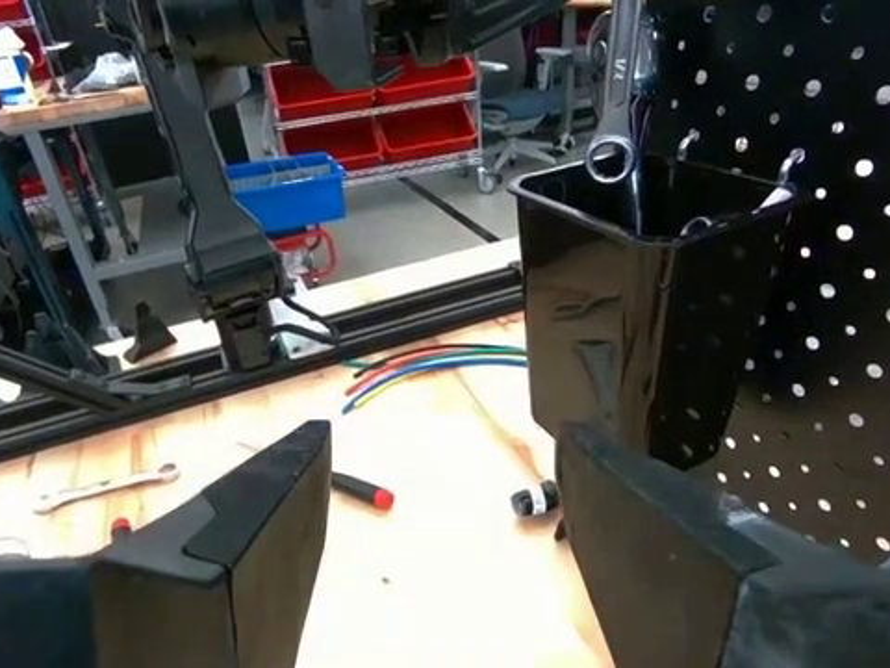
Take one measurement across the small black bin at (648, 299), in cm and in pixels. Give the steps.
Real size ≈ 9.9 cm
Edge pixels: (524, 270), (753, 332)
Size in pixels = √((753 - 524)² + (332 - 270)²) = 237 px
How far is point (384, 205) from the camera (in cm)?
361.0
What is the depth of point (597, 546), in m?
0.087
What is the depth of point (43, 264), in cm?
223.9
